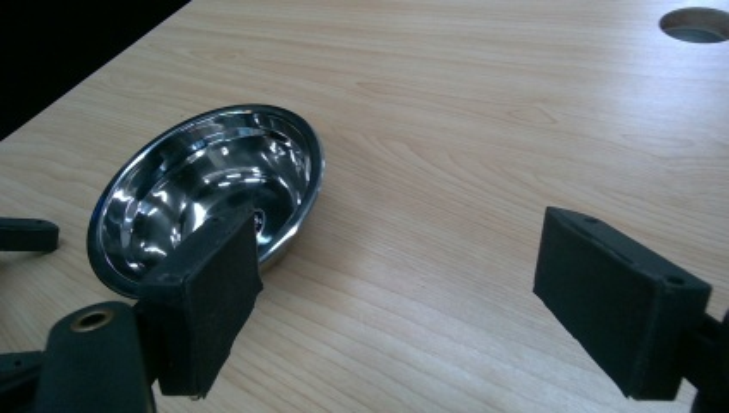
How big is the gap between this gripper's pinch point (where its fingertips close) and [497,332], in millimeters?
100

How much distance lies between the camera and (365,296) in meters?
0.200

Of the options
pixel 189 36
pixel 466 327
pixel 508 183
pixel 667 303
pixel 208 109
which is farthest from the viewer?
pixel 189 36

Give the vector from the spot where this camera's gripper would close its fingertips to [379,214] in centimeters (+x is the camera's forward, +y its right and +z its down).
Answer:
(11.7, 0.1, -0.2)

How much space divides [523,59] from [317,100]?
0.550ft

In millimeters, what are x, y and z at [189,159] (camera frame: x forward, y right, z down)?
(249, -116, -31)

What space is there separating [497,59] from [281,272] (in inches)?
9.25

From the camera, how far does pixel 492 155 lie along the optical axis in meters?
0.240

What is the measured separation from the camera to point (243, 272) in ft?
0.281

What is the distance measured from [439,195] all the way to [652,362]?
16.7 centimetres

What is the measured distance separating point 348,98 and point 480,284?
0.184m

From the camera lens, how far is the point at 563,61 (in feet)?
0.927

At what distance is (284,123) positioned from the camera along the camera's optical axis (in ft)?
0.749

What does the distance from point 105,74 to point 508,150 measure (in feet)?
1.424

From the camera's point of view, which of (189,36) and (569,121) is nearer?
(569,121)

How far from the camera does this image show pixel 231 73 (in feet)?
1.189

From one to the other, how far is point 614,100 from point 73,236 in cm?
39.2

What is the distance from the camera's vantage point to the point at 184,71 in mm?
383

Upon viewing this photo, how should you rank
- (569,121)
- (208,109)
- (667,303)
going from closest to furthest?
(667,303) < (569,121) < (208,109)

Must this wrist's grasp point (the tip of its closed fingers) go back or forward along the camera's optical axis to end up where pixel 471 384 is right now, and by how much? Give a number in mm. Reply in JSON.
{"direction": "forward", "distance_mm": 53}

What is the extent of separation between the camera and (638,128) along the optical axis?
231mm

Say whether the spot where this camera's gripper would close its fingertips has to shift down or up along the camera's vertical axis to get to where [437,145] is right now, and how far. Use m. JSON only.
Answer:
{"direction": "up", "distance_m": 0.048}

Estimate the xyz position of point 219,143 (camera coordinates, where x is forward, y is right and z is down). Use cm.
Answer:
(25.1, -9.7, -4.2)

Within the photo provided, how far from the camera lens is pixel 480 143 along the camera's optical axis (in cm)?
24.8

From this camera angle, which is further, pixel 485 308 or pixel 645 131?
pixel 645 131

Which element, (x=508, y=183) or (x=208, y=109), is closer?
(x=508, y=183)

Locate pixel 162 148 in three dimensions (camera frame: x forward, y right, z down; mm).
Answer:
(240, -130, -37)
